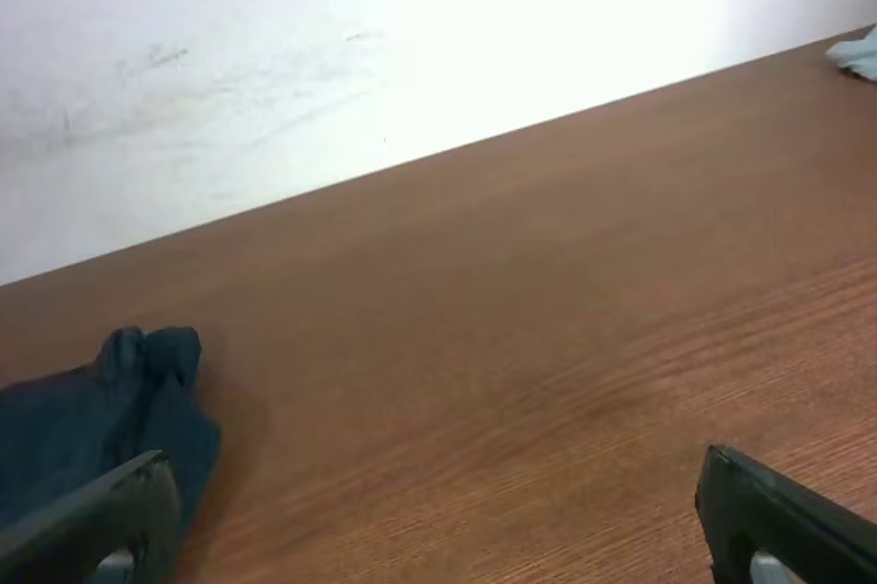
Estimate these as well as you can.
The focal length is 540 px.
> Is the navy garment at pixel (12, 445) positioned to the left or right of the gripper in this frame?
Should be left.
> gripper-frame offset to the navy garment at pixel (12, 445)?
The gripper should go 26.3 centimeters to the left, 15.8 centimeters down and 17.7 centimeters forward.
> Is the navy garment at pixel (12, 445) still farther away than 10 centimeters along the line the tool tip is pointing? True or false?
true
